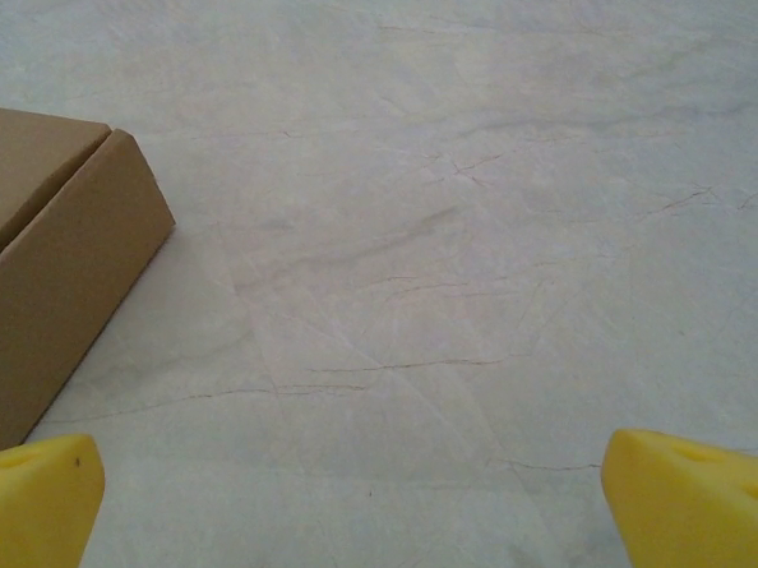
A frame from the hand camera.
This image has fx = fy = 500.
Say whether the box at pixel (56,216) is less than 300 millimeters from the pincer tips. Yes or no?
yes

